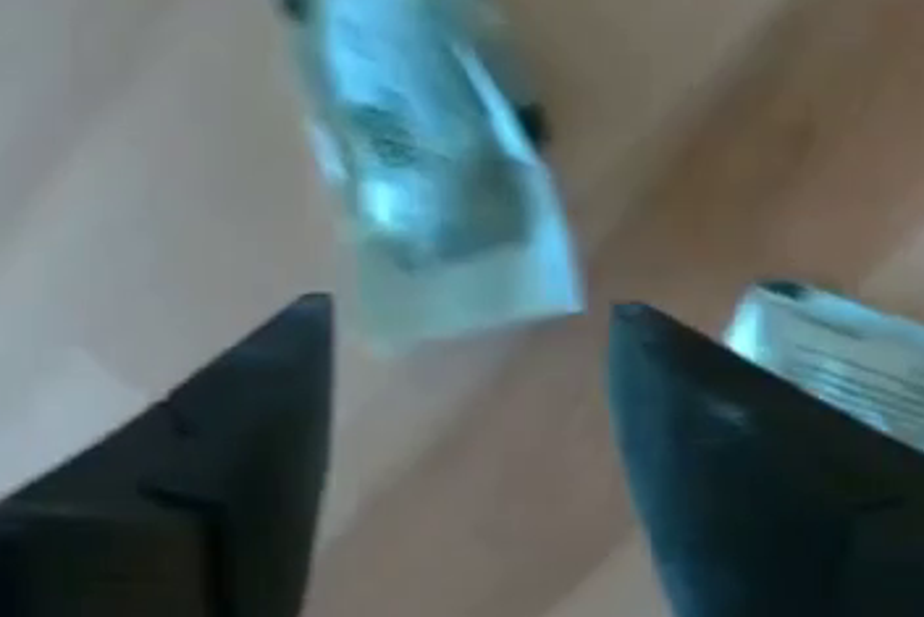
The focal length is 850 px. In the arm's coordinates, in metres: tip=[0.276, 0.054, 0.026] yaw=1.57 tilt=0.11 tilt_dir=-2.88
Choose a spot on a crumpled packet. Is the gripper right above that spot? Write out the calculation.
Crumpled packet: pixel (395, 177)
Spot straight below the gripper: (474, 277)
Gap right in the image ~ -0.012 m
Gap up in the image ~ 0.017 m
Image right, in the arm's axes = (cos(yaw), sin(yaw)) = (cos(1.57), sin(1.57)) = (0.001, 1.000)
Image up, in the arm's axes = (-sin(yaw), cos(yaw)) = (-1.000, 0.001)
Move = gap right * image right + gap up * image up = -0.012 * (0.001, 1.000) + 0.017 * (-1.000, 0.001) = (-0.017, -0.012) m
New position = tip + move = (0.276, 0.054) + (-0.017, -0.012) = (0.259, 0.042) m
Length of the move = sqrt((-0.017)**2 + (-0.012)**2) = 0.021 m
Lined up (within 0.02 m)? 0.021 >= 0.02, so no
